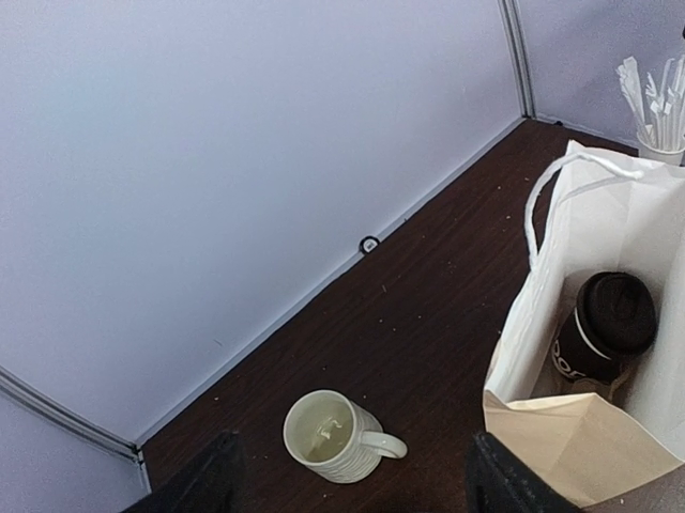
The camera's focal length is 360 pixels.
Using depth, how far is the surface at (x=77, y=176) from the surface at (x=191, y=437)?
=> 44.2cm
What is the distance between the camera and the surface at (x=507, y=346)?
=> 17.3cm
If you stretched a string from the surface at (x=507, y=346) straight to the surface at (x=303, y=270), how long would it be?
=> 49.4cm
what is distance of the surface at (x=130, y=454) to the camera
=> 54.8cm
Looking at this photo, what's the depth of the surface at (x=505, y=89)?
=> 72.4cm
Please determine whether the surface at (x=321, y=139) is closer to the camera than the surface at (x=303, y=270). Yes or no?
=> yes
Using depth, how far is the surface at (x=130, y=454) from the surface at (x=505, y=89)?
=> 113.5cm
